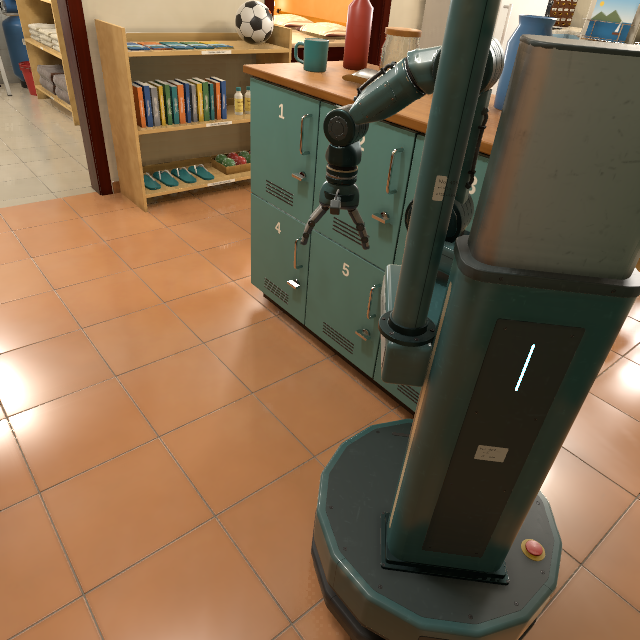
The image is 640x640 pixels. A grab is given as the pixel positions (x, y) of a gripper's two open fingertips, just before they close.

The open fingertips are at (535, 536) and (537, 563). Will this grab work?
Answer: Yes

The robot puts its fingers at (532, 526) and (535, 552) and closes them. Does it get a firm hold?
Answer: No

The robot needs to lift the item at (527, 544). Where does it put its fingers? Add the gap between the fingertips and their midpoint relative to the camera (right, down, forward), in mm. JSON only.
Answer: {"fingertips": [[530, 535], [536, 562]], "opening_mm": 59, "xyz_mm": [437, 469, 1039]}

